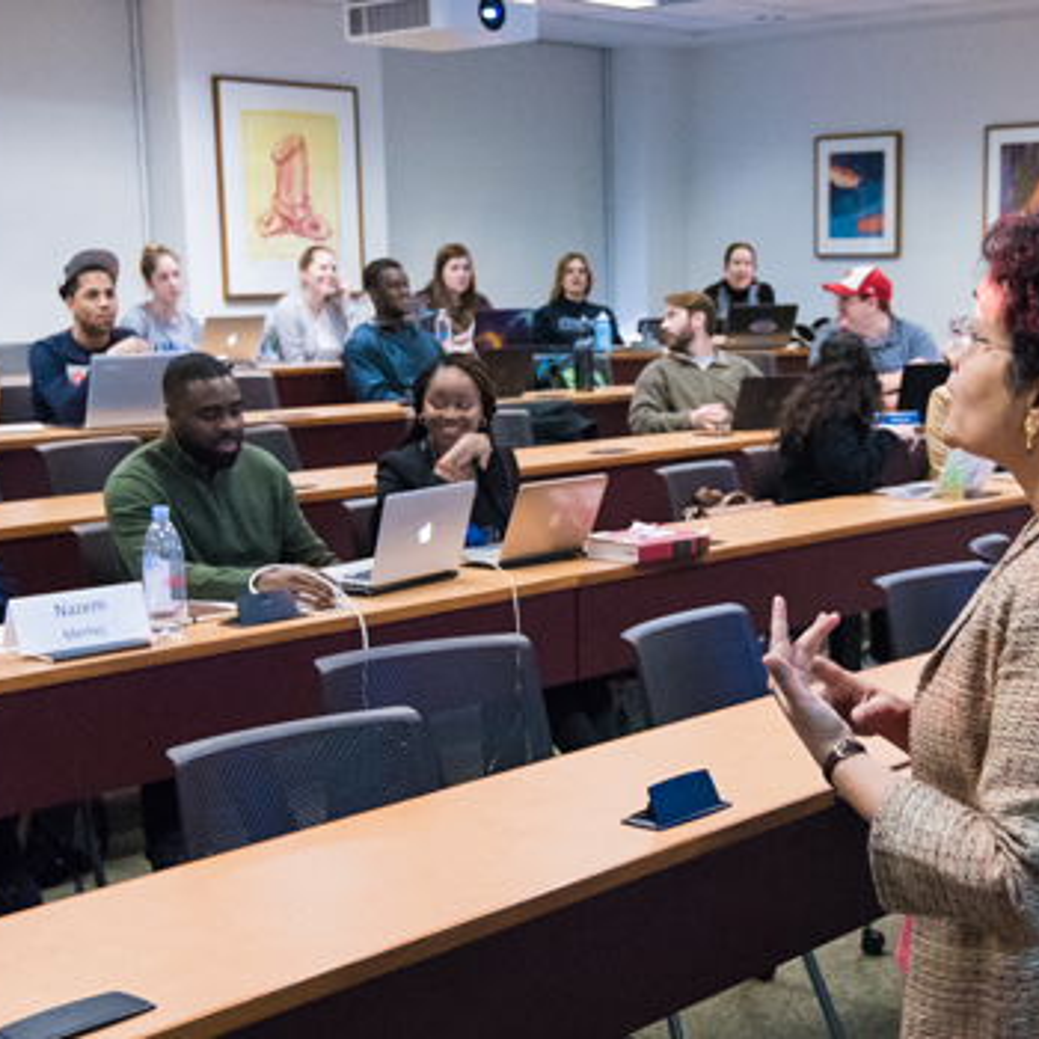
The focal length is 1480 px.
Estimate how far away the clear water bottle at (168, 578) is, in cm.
295.7
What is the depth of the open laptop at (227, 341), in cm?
738.3
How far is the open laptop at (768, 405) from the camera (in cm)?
603.1
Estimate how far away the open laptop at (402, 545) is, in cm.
320.3
